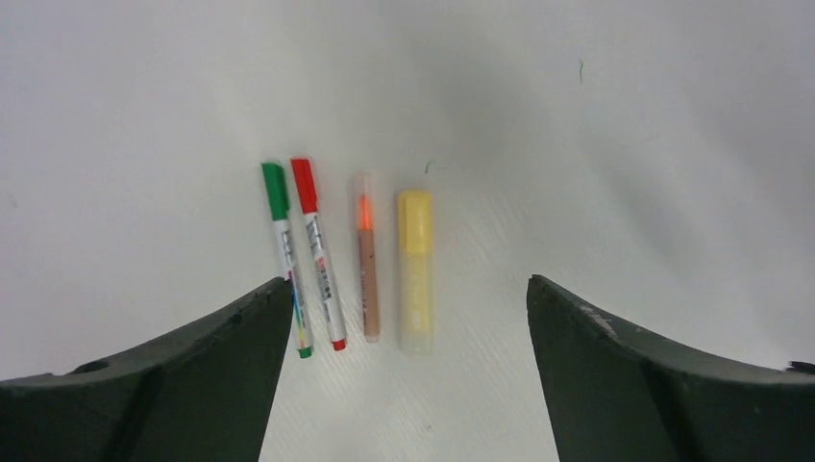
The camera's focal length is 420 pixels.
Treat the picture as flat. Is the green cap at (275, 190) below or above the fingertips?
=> above
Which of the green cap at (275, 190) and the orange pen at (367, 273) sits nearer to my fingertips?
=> the orange pen
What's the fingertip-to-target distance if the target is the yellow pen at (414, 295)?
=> 6.2 inches
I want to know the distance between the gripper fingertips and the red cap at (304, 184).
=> 6.6 inches
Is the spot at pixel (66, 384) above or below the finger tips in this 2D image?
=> below
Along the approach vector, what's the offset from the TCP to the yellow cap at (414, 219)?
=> 4.5 inches
